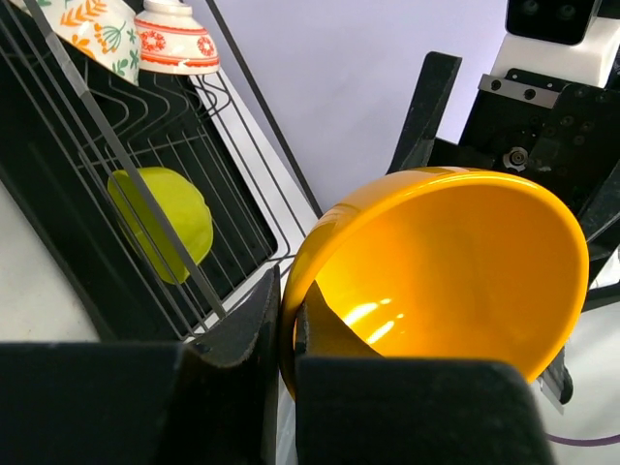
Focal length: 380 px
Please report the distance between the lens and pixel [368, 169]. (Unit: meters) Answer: 0.79 m.
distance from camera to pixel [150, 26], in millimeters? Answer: 382 mm.
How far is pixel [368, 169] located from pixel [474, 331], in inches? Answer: 26 in.
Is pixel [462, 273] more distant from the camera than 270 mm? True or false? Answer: False.
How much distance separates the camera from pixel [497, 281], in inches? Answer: 6 in.
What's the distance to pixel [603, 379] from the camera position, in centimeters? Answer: 92 cm.
